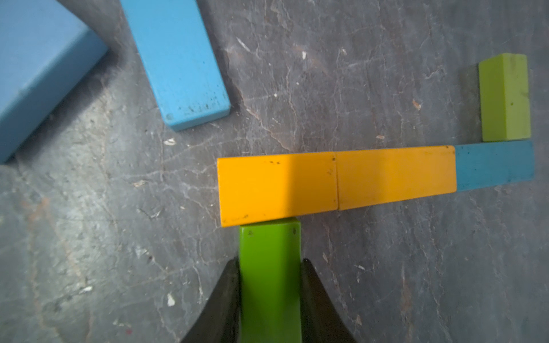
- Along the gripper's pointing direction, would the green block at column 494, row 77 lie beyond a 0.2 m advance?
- Nope.
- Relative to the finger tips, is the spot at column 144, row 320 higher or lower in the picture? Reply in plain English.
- In the picture, the spot at column 144, row 320 appears lower than the finger tips.
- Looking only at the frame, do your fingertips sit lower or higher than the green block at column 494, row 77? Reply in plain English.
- The fingertips are lower in the frame.
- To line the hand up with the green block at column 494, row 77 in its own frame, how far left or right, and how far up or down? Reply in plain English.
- Move 0.169 m right and 0.079 m up.
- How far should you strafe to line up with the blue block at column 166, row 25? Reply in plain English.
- Approximately 0.044 m left.
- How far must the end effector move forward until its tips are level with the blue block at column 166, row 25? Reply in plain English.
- Around 0.033 m forward.
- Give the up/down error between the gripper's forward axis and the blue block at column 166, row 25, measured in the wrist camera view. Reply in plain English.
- Moving 0.101 m up aligns it.
